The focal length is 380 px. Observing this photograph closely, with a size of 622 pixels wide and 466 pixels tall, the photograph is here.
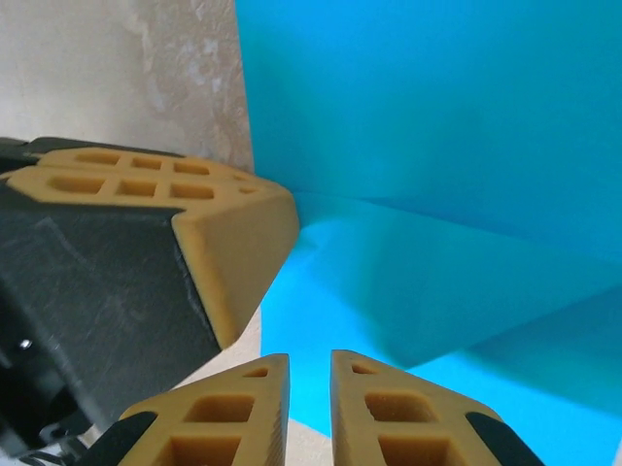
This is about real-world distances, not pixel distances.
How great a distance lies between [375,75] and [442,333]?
0.213 feet

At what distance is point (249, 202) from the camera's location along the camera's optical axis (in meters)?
0.09

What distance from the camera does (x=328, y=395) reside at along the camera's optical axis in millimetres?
132

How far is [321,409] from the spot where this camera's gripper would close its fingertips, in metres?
0.05

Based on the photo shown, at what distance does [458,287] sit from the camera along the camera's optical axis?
9.0cm

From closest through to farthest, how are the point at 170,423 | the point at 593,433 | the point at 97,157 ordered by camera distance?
the point at 170,423
the point at 593,433
the point at 97,157

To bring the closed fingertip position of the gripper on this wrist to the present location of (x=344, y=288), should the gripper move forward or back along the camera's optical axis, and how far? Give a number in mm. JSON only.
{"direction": "forward", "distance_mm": 18}

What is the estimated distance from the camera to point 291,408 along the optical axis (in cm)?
14.7

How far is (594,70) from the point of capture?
63mm

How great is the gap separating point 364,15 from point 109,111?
0.393 ft

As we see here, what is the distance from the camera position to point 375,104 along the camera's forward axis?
8.7cm

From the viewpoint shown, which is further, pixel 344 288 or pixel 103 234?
pixel 344 288

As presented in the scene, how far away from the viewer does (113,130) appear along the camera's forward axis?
0.16 metres

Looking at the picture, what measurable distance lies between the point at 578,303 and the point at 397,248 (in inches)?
1.54

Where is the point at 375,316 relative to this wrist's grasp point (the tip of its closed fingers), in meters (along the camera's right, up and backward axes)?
(0.018, 0.009, -0.014)

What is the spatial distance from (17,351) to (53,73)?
0.468 feet

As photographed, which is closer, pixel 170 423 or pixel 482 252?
pixel 170 423

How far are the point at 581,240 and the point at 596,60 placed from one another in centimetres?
3.1

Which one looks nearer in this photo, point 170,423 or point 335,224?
point 170,423

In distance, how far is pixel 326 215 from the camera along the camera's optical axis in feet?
0.35

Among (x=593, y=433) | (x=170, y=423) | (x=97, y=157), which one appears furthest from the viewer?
(x=97, y=157)

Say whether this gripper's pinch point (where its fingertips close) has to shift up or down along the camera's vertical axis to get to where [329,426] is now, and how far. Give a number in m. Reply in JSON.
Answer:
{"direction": "down", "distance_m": 0.037}

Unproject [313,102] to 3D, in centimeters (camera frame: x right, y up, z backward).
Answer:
(0.1, 3.2, -9.7)

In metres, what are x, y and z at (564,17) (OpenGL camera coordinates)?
(0.042, 0.035, -0.063)

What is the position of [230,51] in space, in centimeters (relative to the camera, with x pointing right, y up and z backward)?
(-2.2, 5.0, -10.7)

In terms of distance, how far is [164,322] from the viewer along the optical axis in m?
0.08
